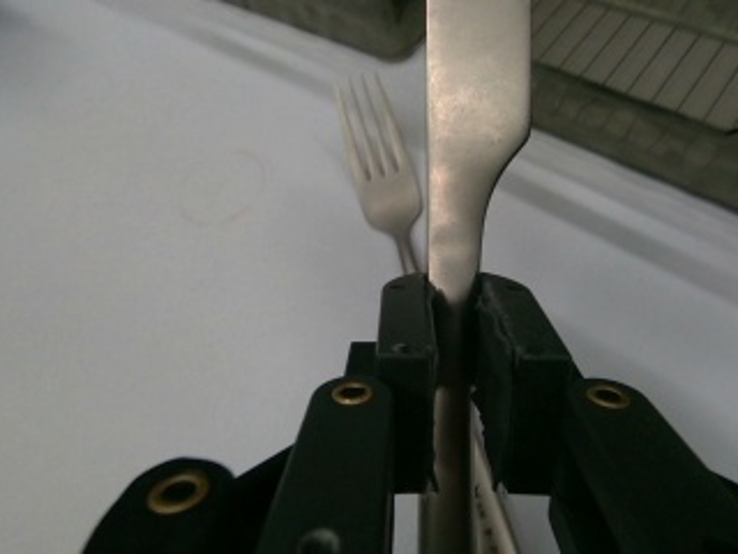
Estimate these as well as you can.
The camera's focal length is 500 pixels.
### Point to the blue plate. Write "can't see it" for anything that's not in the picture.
can't see it

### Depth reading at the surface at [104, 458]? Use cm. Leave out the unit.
17.2

